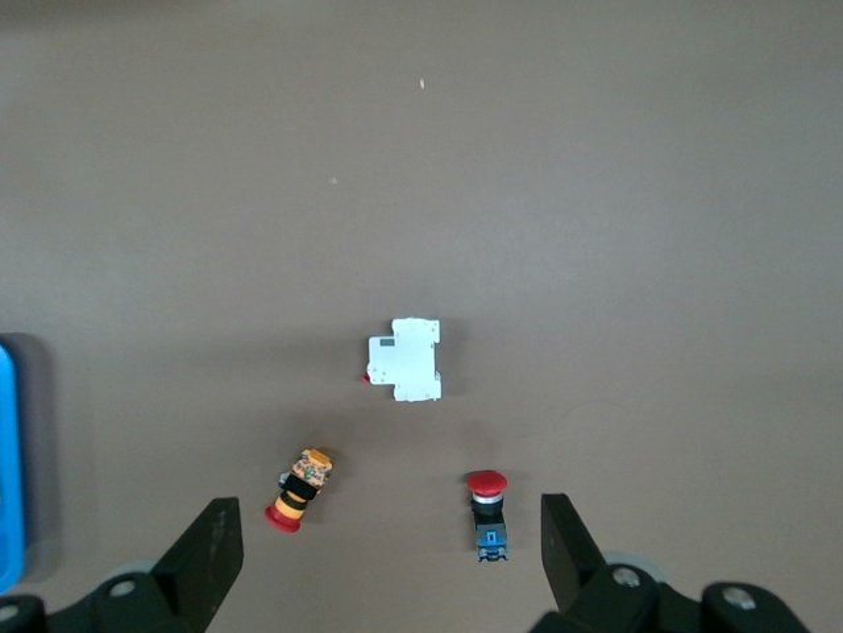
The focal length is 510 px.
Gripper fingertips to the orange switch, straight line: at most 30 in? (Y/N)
Y
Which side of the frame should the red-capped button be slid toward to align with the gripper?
Left
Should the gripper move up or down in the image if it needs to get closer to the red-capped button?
Down
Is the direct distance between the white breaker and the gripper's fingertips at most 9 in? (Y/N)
N
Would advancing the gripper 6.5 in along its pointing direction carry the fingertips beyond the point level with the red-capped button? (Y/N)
N
